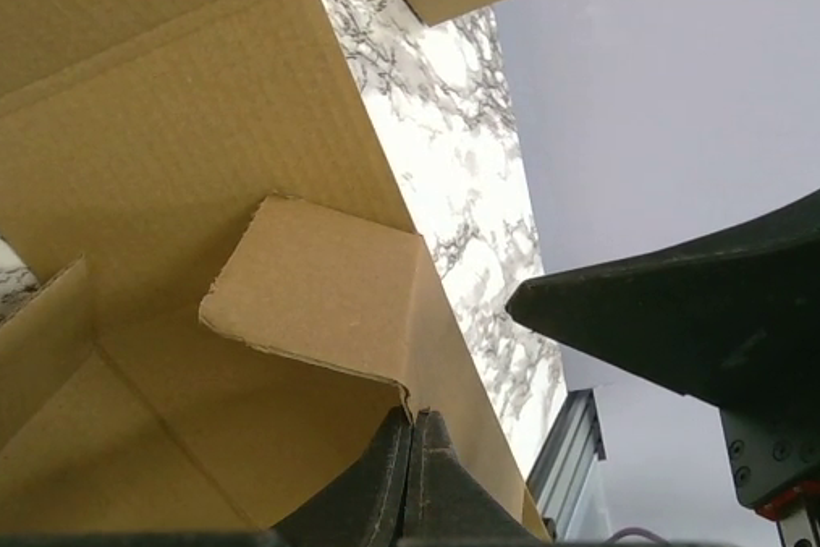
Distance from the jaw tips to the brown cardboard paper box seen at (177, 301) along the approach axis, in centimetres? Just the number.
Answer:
3.5
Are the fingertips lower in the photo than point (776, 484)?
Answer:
no
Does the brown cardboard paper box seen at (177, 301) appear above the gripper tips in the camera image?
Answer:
yes
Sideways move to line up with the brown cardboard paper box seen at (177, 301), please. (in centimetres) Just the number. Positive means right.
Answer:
-6.4
